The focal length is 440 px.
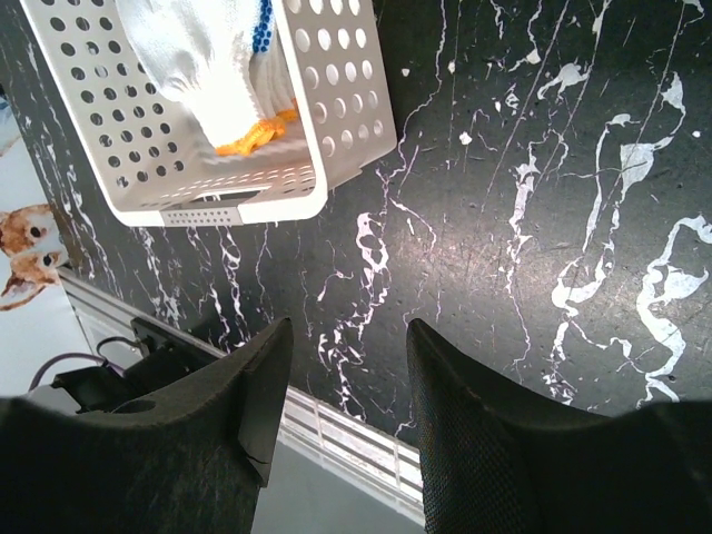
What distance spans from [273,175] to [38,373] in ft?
2.003

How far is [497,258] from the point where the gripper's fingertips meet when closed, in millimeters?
133

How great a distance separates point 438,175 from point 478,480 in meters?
0.207

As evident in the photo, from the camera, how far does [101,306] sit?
644 mm

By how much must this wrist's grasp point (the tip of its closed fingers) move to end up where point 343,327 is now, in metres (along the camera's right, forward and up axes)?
(-0.008, 0.204, -0.026)

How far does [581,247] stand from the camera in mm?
221

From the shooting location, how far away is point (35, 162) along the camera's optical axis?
0.568m

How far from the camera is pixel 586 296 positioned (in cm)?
23.0

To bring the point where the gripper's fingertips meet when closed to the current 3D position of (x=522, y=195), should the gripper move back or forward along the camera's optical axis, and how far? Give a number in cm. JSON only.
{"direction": "forward", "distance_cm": 7.8}

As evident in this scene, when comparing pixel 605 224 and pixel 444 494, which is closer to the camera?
pixel 444 494

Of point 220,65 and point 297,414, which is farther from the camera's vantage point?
point 297,414

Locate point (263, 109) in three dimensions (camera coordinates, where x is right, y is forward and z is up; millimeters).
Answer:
(-54, 251, 94)

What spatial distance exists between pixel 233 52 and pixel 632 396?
0.295 m

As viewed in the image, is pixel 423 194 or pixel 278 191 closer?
pixel 278 191

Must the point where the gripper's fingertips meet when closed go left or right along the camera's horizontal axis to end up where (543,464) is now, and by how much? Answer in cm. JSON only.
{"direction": "right", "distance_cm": 2.3}

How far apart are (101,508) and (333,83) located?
0.192 m

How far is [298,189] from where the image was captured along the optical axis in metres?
0.219

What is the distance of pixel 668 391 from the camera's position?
22.6 cm

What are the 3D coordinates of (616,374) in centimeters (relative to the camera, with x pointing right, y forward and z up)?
(14.3, 23.8, -5.7)

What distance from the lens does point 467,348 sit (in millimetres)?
289

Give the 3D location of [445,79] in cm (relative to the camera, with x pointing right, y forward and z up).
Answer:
(4.6, 22.4, 9.9)

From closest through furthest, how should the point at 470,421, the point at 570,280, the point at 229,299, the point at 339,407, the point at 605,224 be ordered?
the point at 470,421
the point at 605,224
the point at 570,280
the point at 339,407
the point at 229,299

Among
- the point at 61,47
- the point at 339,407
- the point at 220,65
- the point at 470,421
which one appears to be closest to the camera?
the point at 470,421

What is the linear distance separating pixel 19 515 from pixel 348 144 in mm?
197

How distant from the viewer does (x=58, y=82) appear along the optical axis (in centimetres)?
28.3

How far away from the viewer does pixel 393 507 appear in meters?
0.422

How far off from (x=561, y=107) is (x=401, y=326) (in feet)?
0.575
